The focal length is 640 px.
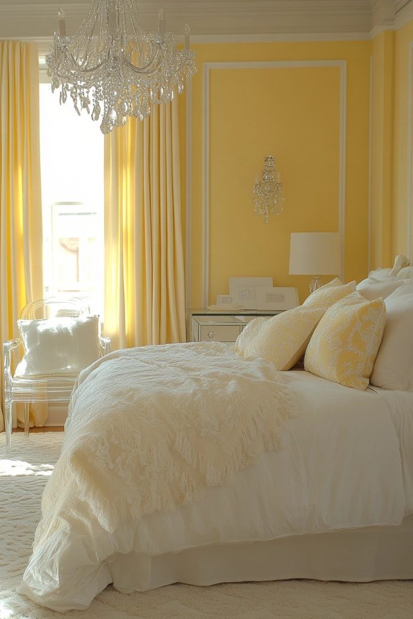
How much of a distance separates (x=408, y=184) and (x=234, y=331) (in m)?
1.55

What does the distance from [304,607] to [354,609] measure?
169 mm

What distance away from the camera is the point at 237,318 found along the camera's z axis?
453cm

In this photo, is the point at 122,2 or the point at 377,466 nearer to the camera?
the point at 377,466

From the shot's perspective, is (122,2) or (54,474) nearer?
(54,474)

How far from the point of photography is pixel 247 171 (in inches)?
196

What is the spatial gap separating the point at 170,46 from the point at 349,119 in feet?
7.61

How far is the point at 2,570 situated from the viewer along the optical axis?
250 cm

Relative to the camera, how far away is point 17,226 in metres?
4.95

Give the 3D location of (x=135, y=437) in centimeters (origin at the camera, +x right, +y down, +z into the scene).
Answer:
(-24, 43, 216)

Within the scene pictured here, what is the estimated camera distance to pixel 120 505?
2.08 metres

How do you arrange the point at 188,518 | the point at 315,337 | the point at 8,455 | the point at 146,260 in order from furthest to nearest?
the point at 146,260, the point at 8,455, the point at 315,337, the point at 188,518

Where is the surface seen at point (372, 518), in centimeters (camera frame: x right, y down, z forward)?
(58, 73, 224)

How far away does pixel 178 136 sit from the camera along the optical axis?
16.1ft

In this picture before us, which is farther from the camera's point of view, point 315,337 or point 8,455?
point 8,455

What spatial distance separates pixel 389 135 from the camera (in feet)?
15.2

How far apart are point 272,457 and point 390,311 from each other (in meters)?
0.88

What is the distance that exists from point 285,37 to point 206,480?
151 inches

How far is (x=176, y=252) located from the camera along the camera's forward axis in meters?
4.91

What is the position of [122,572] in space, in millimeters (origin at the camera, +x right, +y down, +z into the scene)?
(-297, 928, 2260)

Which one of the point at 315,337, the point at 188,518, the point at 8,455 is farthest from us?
the point at 8,455

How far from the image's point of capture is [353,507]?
2.24m

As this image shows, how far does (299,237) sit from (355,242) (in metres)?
0.63
